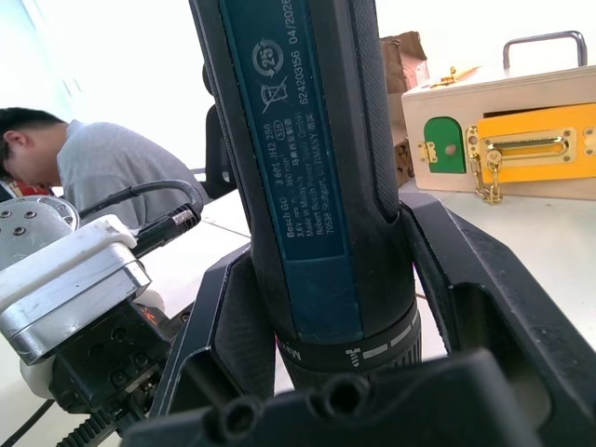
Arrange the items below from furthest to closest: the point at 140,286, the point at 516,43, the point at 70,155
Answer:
the point at 70,155, the point at 516,43, the point at 140,286

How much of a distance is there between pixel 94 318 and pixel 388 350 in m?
0.086

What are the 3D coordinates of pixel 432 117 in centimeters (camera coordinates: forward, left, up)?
(42.7, -15.6, 11.8)

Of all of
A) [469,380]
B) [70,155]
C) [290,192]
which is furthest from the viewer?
[70,155]

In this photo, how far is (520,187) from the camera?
39.8 centimetres

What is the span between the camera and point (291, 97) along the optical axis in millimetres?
62

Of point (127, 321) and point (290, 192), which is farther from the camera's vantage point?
point (127, 321)

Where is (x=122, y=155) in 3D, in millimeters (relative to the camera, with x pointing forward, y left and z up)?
(875, 421, 151)

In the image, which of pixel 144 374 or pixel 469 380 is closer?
pixel 469 380

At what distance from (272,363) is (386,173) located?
0.048 metres

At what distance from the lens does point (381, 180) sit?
0.228 feet

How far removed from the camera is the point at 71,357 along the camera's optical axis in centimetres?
13.0

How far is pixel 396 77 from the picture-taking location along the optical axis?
56.1cm

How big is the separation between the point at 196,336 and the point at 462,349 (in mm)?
45

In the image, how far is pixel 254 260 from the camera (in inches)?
3.10

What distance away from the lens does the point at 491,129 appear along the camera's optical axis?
14.71 inches

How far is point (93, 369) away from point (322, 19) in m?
0.135

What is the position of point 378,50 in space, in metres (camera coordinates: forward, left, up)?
(0.065, -0.014, 0.030)

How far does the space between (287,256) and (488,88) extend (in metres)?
0.384

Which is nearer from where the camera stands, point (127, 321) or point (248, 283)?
point (248, 283)

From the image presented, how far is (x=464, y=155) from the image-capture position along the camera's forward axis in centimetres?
41.8

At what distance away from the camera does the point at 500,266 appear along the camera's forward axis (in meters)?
0.060

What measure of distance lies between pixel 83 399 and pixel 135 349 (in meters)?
0.029
